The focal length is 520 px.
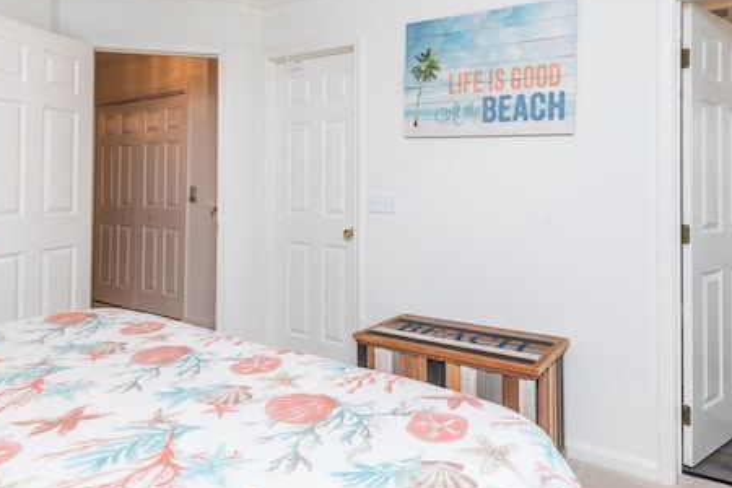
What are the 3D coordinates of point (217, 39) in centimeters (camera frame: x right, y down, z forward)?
(-91, -128, 330)

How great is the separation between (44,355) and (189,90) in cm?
336

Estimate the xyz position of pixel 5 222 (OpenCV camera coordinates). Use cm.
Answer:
(-175, -12, 275)

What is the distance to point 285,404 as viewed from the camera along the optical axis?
1142mm

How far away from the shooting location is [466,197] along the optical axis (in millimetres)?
2548

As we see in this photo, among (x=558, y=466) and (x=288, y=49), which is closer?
(x=558, y=466)

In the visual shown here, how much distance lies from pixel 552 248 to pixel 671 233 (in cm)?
50

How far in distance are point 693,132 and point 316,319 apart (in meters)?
2.29

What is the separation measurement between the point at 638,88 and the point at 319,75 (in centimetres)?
186

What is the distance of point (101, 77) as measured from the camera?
206 inches

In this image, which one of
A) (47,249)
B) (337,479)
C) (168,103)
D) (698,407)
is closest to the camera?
(337,479)

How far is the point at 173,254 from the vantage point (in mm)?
4622

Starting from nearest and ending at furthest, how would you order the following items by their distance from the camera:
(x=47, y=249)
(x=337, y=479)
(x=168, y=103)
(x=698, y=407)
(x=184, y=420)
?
(x=337, y=479)
(x=184, y=420)
(x=698, y=407)
(x=47, y=249)
(x=168, y=103)

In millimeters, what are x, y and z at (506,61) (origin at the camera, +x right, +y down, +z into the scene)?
(662, -858, 2340)

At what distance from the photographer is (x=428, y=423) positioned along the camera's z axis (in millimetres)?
1016

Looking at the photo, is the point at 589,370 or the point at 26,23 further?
the point at 26,23

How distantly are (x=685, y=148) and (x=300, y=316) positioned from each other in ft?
7.74

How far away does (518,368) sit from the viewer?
192 centimetres

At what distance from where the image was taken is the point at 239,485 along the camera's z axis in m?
0.83

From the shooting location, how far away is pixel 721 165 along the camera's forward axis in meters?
2.20

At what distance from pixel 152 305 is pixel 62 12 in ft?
8.24

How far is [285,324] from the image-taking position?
3.45 meters

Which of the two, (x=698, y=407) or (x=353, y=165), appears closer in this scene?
(x=698, y=407)
